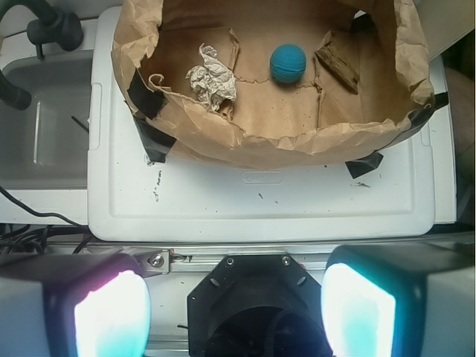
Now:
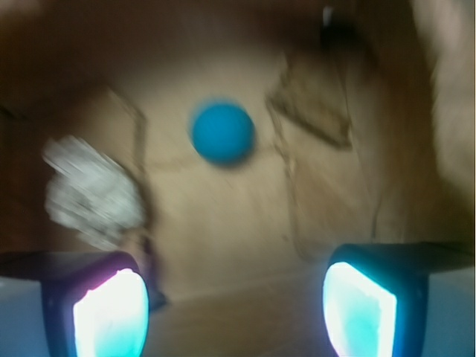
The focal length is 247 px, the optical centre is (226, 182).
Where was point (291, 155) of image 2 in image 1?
[322, 88]
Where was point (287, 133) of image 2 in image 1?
[322, 76]
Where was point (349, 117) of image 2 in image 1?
[360, 75]
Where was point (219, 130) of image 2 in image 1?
[288, 59]
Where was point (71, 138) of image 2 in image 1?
[190, 51]
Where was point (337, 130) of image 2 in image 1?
[351, 78]
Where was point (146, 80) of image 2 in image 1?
[244, 28]
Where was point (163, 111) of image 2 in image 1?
[251, 48]
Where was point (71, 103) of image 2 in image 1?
[195, 31]
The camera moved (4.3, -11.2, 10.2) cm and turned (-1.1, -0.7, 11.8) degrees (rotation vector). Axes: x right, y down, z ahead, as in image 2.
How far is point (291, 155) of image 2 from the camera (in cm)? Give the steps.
Same point in image 1: (322, 88)
Lens distortion: small
With the camera's turn undone = (322, 88) rotated by (1.1, 0.7, -11.8) degrees = (304, 64)
Disparity in y = 64 - 155 = -91 px
Pixels from centre = 64 - 182 = -118 px
Depth = (focal length * move down - pixels from centre * move ahead) / disparity = (247 * (-11.2) - (-118) * 10.2) / (-91) = (-2766.4 - (-1203.6)) / (-91) = -1562.8 / (-91) = 17.2 cm
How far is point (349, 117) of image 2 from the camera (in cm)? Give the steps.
Same point in image 1: (360, 75)
Lens distortion: too large to triangulate
Depth ~ 16.1 cm
